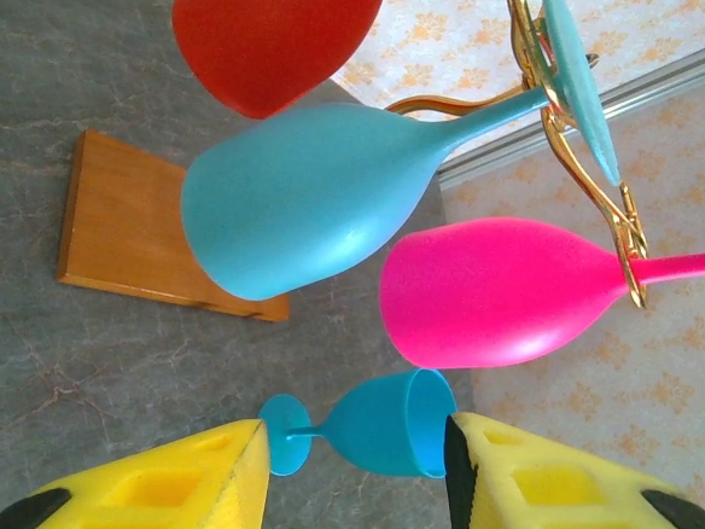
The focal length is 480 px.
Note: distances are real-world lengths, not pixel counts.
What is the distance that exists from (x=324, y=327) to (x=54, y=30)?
37.7 centimetres

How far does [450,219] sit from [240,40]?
802 mm

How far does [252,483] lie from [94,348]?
0.313 meters

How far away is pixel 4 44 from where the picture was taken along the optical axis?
13.76 inches

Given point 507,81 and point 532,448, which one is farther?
point 507,81

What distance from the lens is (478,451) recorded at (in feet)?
0.243

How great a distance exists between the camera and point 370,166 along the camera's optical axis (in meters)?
0.181

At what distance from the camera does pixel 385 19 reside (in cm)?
63.2

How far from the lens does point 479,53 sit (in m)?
0.707

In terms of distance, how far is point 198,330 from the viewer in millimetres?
416

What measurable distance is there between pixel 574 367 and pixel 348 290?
43.6cm

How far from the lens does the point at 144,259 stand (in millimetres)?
370

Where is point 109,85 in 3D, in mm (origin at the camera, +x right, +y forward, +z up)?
(-212, 411, 157)

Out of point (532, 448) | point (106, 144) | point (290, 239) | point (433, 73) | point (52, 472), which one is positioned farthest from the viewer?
point (433, 73)

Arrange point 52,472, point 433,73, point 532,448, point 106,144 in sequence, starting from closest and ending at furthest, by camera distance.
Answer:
point 532,448
point 52,472
point 106,144
point 433,73

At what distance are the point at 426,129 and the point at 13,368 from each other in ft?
0.969

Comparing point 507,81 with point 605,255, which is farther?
point 507,81

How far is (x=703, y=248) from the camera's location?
0.713 metres

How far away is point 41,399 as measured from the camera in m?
0.307

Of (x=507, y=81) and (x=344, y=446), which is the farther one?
(x=507, y=81)

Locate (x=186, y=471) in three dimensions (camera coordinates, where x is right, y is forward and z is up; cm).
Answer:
(-2.5, 7.1, -3.1)

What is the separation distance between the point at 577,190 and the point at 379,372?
1.675 ft

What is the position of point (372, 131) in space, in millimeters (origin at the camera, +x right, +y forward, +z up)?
(8, 186, 52)
